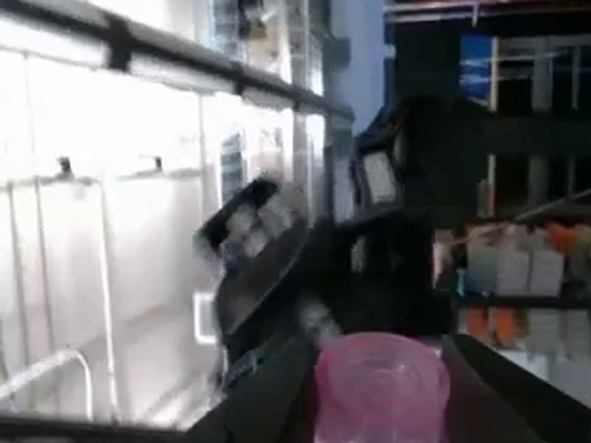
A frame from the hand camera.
### camera distance: the point at (196, 369) less than the point at (2, 232)? Format: JSON
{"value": false}

### Range to the point at (339, 276) (m)? Round it. Format: JSON
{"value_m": 0.3}

### If I'm looking through this camera, how far away is the point at (257, 101) (m)? Round it. Format: JSON
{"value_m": 3.6}

### Find the distance between the point at (295, 149) and the camera. Give it in m. Round it. Format: JSON
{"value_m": 4.9}

### Say whether the point at (320, 57) is located less than 10 meters from the camera that shot this. Format: JSON
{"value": true}

### Where along the depth axis is the point at (453, 21), counting from the camera (m)? Round it. Format: JSON
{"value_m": 4.5}

